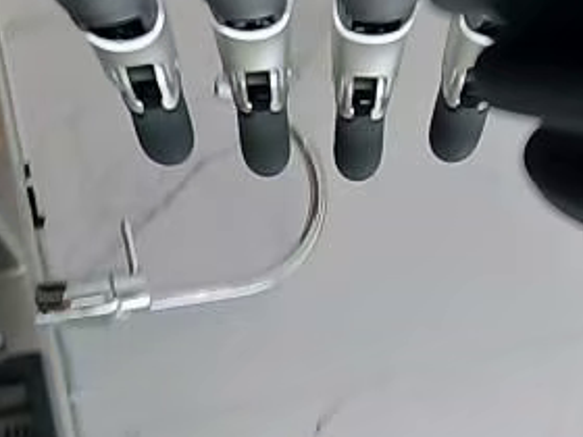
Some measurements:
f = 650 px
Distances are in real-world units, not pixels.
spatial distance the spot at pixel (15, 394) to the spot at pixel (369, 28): 49.5 centimetres.
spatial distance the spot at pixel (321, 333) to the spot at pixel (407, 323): 10.7 centimetres.
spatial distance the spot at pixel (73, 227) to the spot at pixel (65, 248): 2.6 centimetres.
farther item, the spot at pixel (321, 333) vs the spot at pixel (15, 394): The spot at pixel (321, 333).
